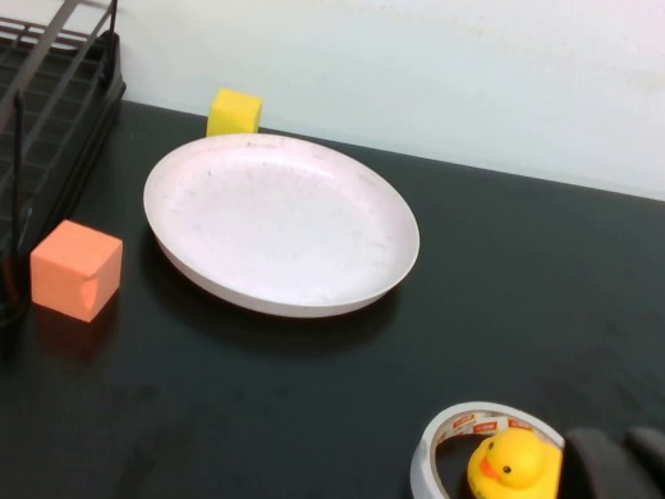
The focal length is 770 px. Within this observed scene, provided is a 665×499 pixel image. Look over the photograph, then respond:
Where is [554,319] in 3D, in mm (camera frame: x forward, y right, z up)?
(563, 159, -50)

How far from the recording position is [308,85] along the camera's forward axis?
66.2 centimetres

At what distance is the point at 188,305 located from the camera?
0.47 meters

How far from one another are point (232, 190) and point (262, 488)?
249 millimetres

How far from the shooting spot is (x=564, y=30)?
64.7cm

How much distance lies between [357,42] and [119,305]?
1.012 feet

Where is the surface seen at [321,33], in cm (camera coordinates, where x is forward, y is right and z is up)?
(63.4, -0.9, 17.3)

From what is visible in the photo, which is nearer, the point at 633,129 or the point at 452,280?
the point at 452,280

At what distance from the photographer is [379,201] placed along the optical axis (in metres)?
0.59

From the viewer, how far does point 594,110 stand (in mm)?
696

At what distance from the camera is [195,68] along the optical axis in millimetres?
646

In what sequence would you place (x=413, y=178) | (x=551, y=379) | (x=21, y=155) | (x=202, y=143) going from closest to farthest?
1. (x=21, y=155)
2. (x=551, y=379)
3. (x=202, y=143)
4. (x=413, y=178)

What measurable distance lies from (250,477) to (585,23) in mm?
462

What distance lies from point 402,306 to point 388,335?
0.03 meters

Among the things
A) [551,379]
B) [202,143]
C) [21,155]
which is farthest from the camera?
[202,143]

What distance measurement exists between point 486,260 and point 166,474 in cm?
31.3

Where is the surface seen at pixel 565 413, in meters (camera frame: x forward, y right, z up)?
(0.491, 0.146, -0.103)

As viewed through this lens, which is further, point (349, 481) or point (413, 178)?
point (413, 178)

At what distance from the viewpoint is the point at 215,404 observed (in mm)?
421

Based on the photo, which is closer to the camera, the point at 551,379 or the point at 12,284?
the point at 12,284

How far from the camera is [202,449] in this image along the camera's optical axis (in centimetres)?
39.6

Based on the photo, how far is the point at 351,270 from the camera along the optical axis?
537mm

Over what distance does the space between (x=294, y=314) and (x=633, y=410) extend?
23.0 centimetres
